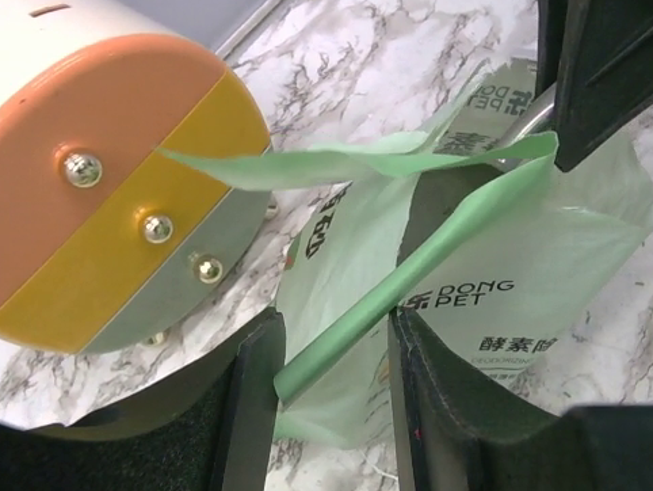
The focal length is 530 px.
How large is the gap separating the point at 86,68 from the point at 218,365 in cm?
24.7

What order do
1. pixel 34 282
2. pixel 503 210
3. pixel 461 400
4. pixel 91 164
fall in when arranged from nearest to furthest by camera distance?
pixel 461 400 → pixel 503 210 → pixel 91 164 → pixel 34 282

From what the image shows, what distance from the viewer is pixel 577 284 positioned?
21.7 cm

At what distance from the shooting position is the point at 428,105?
516 millimetres

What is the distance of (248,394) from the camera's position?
0.099 meters

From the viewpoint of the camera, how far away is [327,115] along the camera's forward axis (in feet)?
1.782

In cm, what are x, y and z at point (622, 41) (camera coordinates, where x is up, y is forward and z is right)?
(8.2, 20.6, 11.9)

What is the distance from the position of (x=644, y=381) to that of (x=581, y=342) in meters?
0.050

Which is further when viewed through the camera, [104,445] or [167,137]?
[167,137]

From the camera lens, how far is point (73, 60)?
0.940 ft

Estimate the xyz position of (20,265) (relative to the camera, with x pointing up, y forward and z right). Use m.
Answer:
(-0.012, 0.322, -0.179)

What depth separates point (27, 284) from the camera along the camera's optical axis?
333 millimetres

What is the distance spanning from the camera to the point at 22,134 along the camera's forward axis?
283 millimetres

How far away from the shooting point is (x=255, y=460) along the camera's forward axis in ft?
0.348

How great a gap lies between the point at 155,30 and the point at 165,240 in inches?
5.71

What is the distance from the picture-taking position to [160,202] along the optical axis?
37.1 centimetres

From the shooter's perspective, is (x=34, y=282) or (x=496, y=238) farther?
(x=34, y=282)

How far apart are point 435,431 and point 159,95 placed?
308mm

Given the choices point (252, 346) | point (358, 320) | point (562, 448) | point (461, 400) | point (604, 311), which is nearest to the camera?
point (562, 448)

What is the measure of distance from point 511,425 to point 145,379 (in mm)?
462

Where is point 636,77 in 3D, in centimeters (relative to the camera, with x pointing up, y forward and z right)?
(6.9, 21.0, 12.7)

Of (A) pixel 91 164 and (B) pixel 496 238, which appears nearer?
(B) pixel 496 238

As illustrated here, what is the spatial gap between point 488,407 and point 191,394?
0.152 ft
